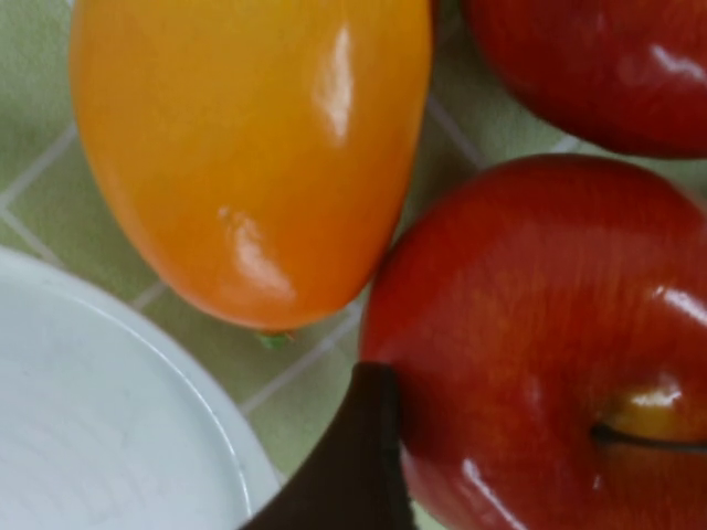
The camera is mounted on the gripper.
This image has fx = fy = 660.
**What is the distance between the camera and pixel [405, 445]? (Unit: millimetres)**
The depth is 115 mm.

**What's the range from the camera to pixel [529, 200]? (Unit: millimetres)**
Roughly 112 mm from the viewpoint.

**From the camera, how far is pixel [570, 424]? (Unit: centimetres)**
About 11 cm.

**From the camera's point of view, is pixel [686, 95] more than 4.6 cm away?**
Yep.

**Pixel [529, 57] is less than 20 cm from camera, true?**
Yep.

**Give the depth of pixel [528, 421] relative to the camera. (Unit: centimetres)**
Pixel [528, 421] sits about 10 cm away.

